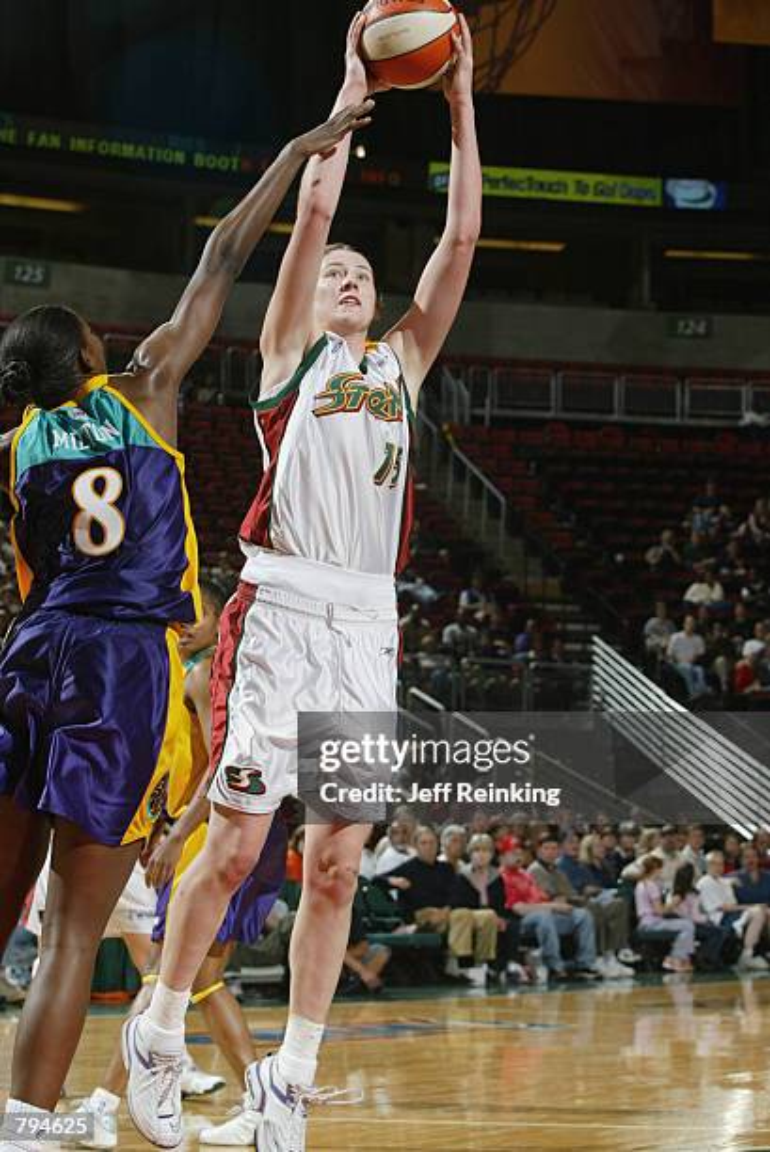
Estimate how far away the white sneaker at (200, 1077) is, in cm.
712.5
